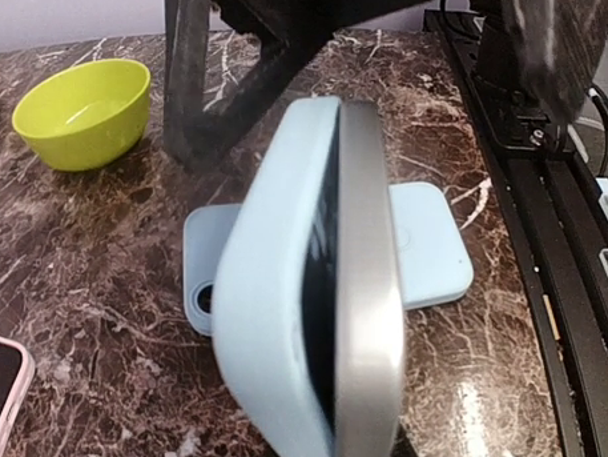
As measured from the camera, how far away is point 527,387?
19.4cm

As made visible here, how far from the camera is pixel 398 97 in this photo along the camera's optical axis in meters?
0.374

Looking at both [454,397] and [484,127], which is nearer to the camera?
[454,397]

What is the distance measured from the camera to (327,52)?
441mm

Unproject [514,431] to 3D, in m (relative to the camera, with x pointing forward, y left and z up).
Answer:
(0.180, -0.094, -0.094)

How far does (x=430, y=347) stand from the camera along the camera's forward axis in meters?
0.214

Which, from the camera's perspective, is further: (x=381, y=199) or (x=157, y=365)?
(x=157, y=365)

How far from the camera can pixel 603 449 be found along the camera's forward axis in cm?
16.5

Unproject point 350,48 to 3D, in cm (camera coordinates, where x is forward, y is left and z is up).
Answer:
(44.6, -4.7, 18.5)

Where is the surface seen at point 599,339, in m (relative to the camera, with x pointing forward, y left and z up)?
(0.206, -0.158, -0.063)

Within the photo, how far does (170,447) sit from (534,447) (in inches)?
6.40

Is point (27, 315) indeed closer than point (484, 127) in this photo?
Yes

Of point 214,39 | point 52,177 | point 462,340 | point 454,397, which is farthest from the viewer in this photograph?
point 214,39

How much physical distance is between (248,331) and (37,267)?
26.0 cm

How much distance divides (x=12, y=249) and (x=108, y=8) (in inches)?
17.55

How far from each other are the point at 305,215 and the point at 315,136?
2.0 cm

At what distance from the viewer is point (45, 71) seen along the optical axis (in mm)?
459

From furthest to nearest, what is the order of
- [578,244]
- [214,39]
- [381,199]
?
1. [214,39]
2. [578,244]
3. [381,199]

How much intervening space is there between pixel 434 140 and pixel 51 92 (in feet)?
1.019

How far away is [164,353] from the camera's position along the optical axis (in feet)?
0.715

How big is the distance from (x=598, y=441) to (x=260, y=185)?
205 mm

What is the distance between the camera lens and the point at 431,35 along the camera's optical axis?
0.471m

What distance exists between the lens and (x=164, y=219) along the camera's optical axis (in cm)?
28.3
